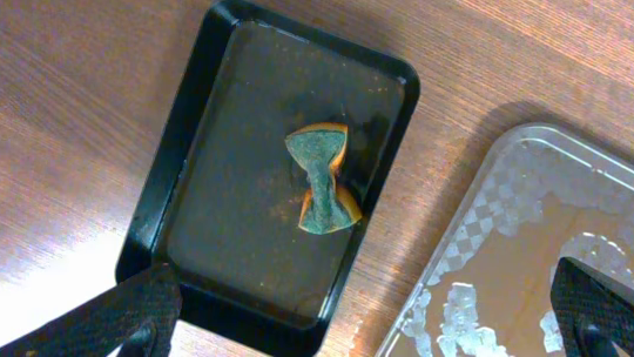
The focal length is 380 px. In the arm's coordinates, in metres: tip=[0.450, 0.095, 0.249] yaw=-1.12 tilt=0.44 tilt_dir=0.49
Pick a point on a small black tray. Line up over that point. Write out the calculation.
Small black tray: pixel (277, 79)
Going straight down, the gripper lands at: (373, 178)
Error right in the picture: about -0.089 m
Error up in the picture: about 0.091 m
Picture right, in the arm's axes = (cos(yaw), sin(yaw)) = (cos(-1.12), sin(-1.12)) = (0.436, -0.900)
Picture up, in the arm's axes = (-sin(yaw), cos(yaw)) = (0.900, 0.436)
Move = error right * picture right + error up * picture up = -0.089 * (0.436, -0.900) + 0.091 * (0.900, 0.436) = (0.043, 0.120) m
Goal = tip + move = (0.450, 0.095) + (0.043, 0.120) = (0.493, 0.215) m
Length of the move = sqrt(0.043^2 + 0.120^2) = 0.127 m
Already lined up (within 0.02 m)? 0.127 >= 0.02, so no
